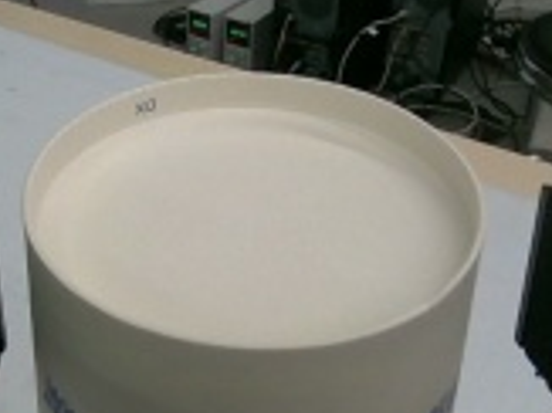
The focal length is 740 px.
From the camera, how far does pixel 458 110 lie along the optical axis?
1830 mm

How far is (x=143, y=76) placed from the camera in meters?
0.499

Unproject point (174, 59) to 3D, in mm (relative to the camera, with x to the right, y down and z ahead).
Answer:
(-75, -107, 546)

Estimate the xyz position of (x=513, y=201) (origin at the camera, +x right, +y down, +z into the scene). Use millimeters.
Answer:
(123, -2, 402)

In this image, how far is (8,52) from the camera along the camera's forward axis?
0.517 m

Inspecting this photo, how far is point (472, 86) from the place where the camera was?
1929mm

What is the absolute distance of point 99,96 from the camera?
18.59 inches

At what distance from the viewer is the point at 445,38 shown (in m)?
1.762

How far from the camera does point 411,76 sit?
183.8 centimetres

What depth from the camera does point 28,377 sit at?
11.20 inches

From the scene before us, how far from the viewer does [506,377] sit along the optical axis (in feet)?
0.996

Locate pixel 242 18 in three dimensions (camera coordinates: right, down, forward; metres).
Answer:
(-0.085, -0.444, 1.800)
